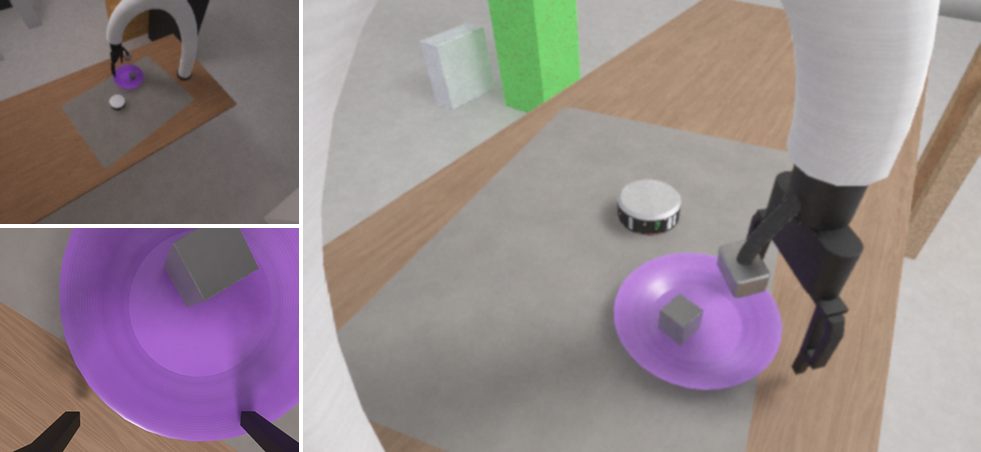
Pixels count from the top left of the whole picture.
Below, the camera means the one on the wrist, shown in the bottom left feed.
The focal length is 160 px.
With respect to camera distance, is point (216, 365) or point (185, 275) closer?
point (185, 275)

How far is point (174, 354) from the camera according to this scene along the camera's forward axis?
0.375 feet

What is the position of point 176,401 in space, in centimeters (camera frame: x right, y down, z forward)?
(1.8, 4.2, 11.0)

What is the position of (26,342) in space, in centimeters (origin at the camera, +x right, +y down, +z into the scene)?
(-8.7, 0.1, 11.2)

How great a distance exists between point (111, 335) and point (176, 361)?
0.049 metres

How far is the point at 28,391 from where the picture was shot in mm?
116

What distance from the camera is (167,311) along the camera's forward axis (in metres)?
0.111

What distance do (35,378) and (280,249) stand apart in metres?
0.190

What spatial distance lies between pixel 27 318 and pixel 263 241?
0.553ft

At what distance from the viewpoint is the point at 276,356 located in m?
0.112

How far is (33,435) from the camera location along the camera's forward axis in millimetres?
119

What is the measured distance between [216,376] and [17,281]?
0.153 metres

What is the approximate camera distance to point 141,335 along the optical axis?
0.112 metres

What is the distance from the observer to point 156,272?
10.8 centimetres

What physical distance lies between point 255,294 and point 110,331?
0.104 metres

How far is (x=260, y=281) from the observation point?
4.42 inches

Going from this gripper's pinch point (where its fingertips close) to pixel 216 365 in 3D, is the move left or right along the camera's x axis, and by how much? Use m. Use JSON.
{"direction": "right", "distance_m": 0.042}

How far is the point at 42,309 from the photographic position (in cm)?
11.0

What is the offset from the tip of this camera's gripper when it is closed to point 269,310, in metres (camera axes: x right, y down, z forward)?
(0.078, -0.072, 0.011)

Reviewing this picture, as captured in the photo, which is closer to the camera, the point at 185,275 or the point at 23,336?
the point at 185,275

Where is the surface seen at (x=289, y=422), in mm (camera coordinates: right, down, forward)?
(112, 67, 129)

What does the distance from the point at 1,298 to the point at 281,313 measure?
0.193m

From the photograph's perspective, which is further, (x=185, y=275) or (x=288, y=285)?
(x=288, y=285)

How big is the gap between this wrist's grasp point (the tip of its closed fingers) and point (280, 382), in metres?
0.085
